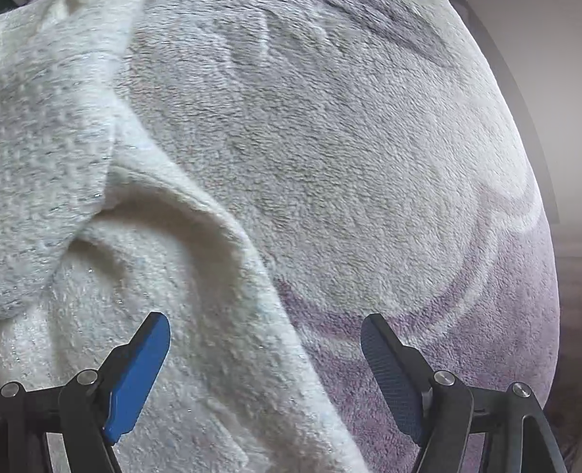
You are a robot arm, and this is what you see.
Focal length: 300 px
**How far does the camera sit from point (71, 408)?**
1.9 inches

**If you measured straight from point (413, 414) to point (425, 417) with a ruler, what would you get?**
0.2 inches

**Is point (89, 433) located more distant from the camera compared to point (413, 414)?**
no

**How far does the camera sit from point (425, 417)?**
2.4 inches

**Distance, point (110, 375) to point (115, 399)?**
0.4 inches

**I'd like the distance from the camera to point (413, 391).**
2.7 inches

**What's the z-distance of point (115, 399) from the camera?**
2.3 inches

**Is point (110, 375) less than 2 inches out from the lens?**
no

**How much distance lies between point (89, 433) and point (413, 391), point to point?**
3.2 inches

